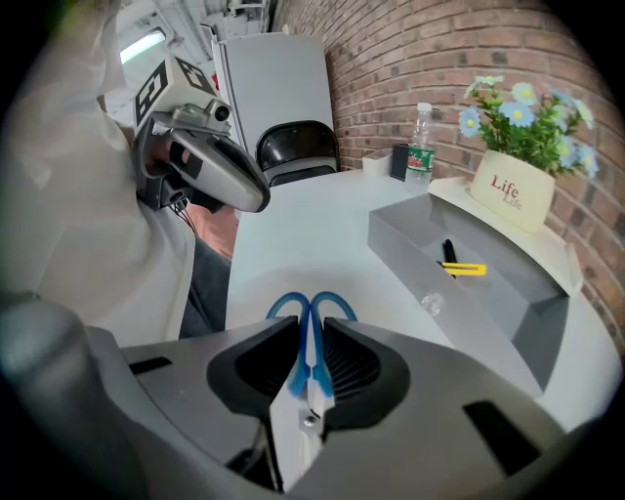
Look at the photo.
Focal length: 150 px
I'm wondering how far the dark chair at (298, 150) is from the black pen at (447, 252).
29.9 in
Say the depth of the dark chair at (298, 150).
26.5 in
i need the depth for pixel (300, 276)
7.4 in
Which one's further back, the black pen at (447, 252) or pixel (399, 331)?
the black pen at (447, 252)
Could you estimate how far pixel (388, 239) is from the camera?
6.3 in
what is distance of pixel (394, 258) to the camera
6.3 in
